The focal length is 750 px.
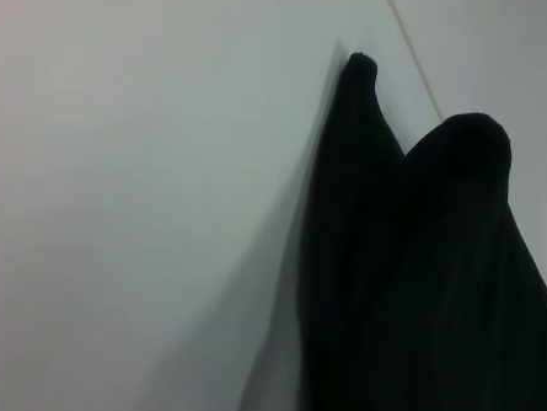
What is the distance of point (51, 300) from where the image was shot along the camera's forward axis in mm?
140

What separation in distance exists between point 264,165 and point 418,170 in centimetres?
10.3

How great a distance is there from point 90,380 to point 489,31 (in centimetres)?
43.1

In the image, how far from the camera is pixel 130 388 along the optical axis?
154mm

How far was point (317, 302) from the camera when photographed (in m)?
0.229

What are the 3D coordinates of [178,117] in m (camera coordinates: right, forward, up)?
(-0.024, 0.188, 0.022)

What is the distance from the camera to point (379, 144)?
0.938 ft

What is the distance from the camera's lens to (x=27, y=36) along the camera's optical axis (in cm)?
14.8

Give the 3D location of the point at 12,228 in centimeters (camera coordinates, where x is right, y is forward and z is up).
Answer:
(-4.8, 13.6, -0.4)

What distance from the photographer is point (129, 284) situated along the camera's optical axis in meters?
0.160

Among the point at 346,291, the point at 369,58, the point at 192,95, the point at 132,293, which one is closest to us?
the point at 132,293

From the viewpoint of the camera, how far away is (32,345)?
5.30 inches

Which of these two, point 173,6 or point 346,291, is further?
point 346,291

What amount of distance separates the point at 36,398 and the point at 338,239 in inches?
5.30

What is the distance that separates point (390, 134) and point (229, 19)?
0.101 metres

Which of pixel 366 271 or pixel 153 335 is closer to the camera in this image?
pixel 153 335

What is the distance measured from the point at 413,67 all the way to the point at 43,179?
0.247 metres

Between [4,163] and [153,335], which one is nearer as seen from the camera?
[4,163]

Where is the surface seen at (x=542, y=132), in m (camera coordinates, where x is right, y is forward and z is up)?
(0.210, 0.599, 0.057)

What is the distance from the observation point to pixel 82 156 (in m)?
0.155

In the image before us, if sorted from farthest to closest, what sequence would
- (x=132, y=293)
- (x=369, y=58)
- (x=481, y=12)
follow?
(x=481, y=12) > (x=369, y=58) > (x=132, y=293)

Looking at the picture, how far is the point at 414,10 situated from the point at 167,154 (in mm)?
230

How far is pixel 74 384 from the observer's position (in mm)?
141
